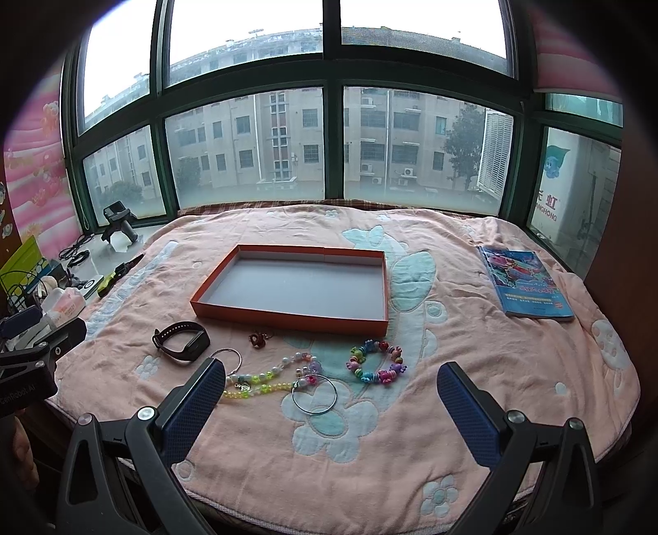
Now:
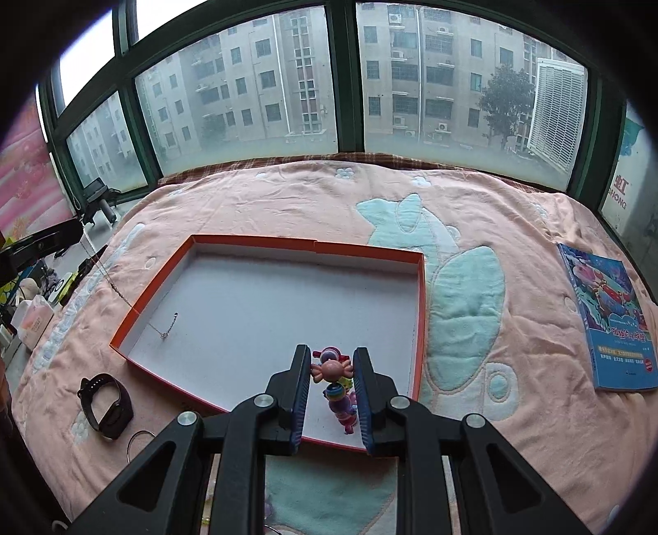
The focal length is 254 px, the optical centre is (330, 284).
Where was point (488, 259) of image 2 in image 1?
[426, 257]
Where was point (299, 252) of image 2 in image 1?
[313, 255]
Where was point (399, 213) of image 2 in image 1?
[369, 236]
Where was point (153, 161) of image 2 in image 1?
[173, 194]
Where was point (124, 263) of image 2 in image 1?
[170, 265]
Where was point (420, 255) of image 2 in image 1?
[384, 256]
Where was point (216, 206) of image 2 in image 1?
[242, 232]
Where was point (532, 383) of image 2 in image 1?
[455, 309]
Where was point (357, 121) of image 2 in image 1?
[339, 176]
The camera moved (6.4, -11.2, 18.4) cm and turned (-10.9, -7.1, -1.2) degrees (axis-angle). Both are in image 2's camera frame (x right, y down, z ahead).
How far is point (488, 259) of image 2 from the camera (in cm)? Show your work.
Same point in image 1: (426, 257)
Lens distortion: too large to triangulate
Estimated depth ≈ 27.2 cm
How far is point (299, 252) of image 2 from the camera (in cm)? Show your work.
Same point in image 1: (313, 255)
Lens distortion: small
Corrected for the turn = (313, 255) rotated by (10.9, 7.1, 1.2) degrees = (346, 204)
Disparity in y = 204 - 252 = -48 px
Pixels from centre = 204 - 284 = -80 px
Depth = (focal length · move down - pixels from centre · move ahead) / disparity = (254 · (-11.2) - (-80) · 18.4) / (-48) = (-2844.8 - (-1472)) / (-48) = -1372.8 / (-48) = 28.6 cm
